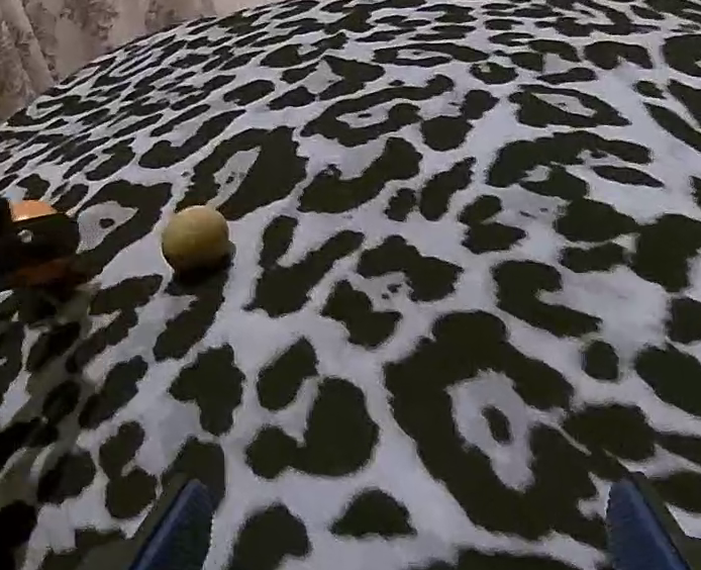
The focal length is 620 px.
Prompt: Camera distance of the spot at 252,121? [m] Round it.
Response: about 0.33 meters

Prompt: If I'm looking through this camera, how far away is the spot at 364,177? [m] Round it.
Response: about 0.27 meters

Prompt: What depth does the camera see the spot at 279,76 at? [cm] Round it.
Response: about 38 centimeters

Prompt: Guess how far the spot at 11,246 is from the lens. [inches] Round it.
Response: about 7 inches

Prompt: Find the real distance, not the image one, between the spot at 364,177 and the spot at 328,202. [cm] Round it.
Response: about 2 centimeters

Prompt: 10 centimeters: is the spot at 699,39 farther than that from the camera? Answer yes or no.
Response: yes

